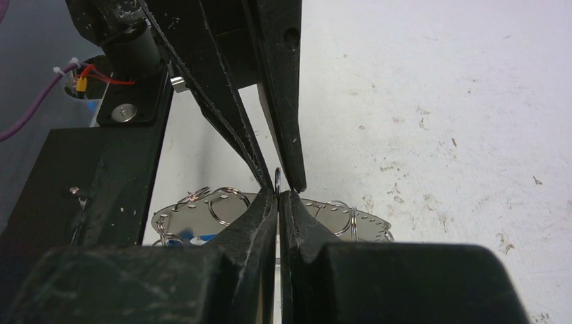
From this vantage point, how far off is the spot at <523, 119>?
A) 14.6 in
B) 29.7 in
A
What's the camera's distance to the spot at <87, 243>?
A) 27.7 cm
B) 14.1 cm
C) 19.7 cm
A
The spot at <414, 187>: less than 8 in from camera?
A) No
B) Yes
A
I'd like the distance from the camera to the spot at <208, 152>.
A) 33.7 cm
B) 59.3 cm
A
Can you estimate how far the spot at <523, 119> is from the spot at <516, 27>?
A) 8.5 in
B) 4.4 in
A
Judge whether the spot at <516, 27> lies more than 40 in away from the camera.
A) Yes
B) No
B
